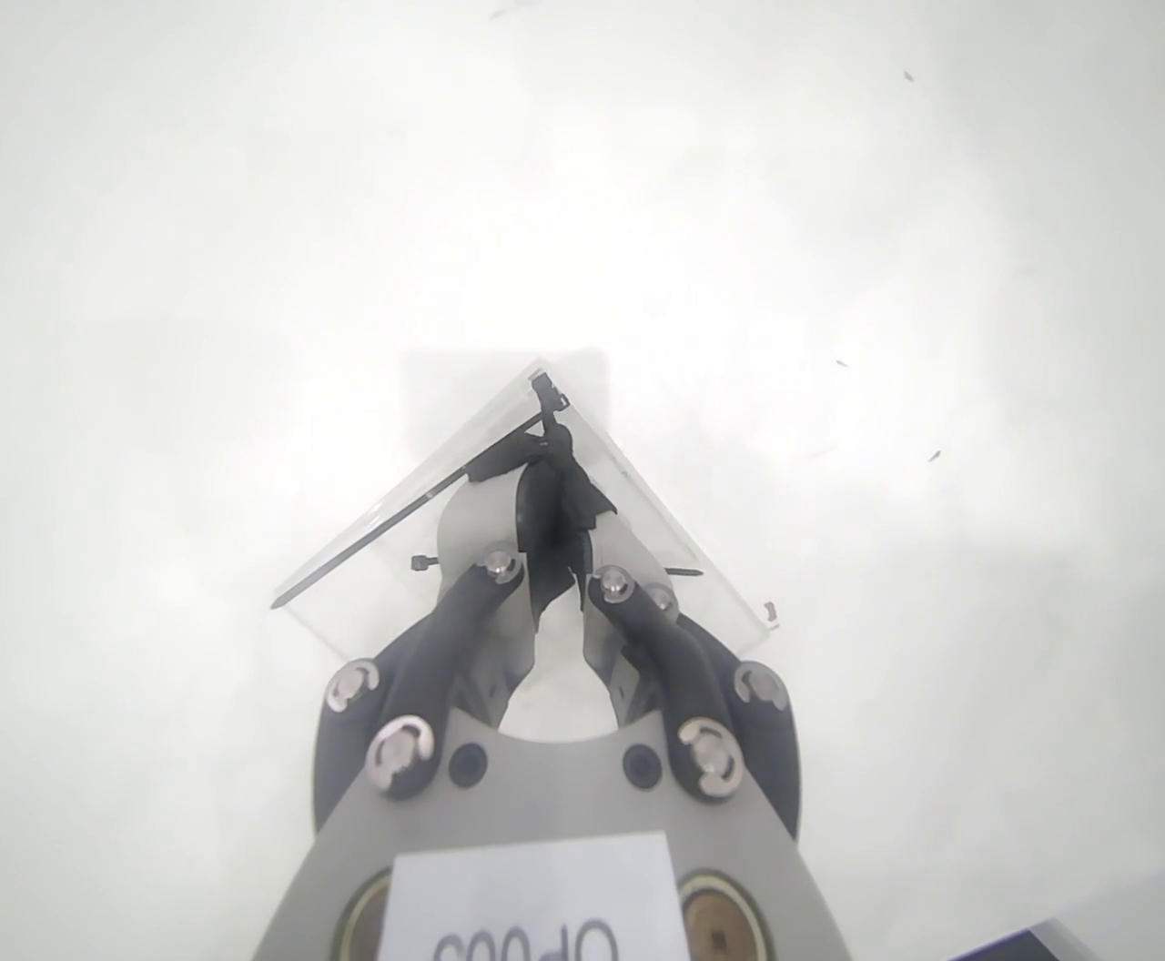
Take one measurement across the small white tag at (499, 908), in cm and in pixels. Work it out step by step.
True span ≈ 3.3 cm
Opposite edges: (385, 918), (677, 894)
Span in pixels = √((677 - 385)² + (918 - 894)²) = 293 px
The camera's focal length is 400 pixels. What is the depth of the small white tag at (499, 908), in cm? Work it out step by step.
Distance from the camera = focal length × true span / span in pixels = 400 × 3.3 / 293 = 4.5 cm
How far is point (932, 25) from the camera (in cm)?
11.4
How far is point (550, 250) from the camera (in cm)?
12.7
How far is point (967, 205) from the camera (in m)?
0.123
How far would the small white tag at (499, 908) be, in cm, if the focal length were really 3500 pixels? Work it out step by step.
Distance from the camera = focal length × true span / span in pixels = 3500 × 3.3 / 293 = 39.4 cm
